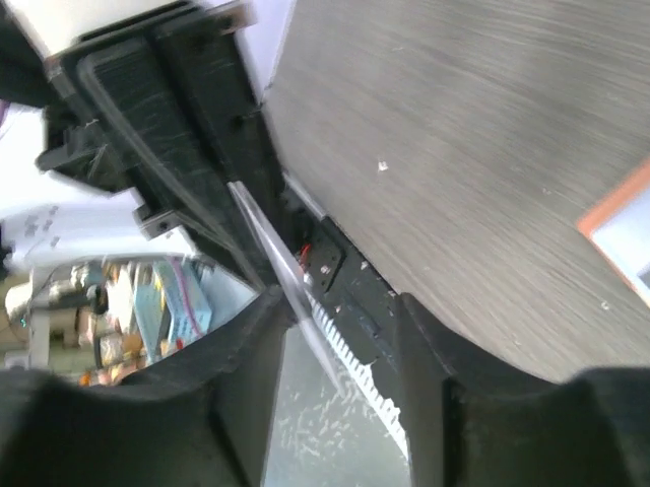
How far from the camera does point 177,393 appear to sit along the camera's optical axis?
5.3cm

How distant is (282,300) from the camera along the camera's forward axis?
0.428ft

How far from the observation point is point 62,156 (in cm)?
29.0

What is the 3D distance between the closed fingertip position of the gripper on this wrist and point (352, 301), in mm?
389

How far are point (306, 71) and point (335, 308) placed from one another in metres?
0.34

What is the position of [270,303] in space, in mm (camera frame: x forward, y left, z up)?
(121, 15, -17)

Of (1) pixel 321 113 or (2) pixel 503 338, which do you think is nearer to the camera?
(2) pixel 503 338

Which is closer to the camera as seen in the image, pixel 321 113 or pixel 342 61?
pixel 342 61

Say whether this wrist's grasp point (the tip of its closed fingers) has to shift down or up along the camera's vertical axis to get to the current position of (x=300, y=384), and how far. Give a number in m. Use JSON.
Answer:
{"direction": "down", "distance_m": 0.185}

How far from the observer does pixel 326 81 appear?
585 mm

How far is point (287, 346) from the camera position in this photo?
66.0 cm

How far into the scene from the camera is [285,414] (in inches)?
26.18

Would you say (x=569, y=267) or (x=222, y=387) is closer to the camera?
(x=222, y=387)

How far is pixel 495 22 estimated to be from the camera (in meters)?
0.37

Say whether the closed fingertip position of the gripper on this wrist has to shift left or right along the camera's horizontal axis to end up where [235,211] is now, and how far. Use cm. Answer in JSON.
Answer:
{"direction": "left", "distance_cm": 4.1}

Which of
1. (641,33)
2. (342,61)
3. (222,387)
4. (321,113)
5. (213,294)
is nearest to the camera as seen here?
(222,387)

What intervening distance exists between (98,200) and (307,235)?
258 millimetres

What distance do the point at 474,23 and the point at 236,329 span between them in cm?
39.3

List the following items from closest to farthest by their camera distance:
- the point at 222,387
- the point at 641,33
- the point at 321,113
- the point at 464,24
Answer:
1. the point at 222,387
2. the point at 641,33
3. the point at 464,24
4. the point at 321,113

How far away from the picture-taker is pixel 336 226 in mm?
568

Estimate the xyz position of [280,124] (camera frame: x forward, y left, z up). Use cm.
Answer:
(69.3, 6.9, 18.7)

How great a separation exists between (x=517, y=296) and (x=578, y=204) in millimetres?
89

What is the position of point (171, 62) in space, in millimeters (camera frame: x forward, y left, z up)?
(166, 57, 67)

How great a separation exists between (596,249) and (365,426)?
1.091 feet

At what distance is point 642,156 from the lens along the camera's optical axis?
278 millimetres

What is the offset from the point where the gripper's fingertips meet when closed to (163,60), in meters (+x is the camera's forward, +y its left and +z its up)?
(0.017, 0.065, 0.086)

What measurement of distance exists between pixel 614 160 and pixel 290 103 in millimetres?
474
